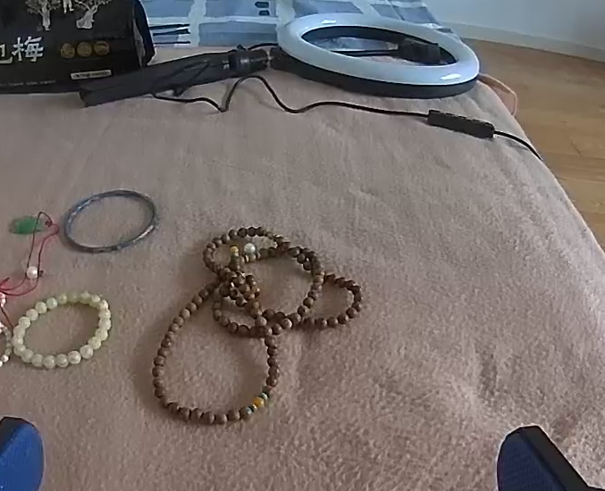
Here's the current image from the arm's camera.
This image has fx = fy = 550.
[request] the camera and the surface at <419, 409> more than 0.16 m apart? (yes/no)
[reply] Yes
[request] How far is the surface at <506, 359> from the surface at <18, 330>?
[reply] 0.300 m
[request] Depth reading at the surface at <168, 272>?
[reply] 0.352 m
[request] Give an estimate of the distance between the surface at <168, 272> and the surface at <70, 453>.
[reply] 0.140 m
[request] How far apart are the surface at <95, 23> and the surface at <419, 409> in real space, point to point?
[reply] 0.481 m
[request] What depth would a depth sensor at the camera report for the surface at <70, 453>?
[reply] 0.249 m
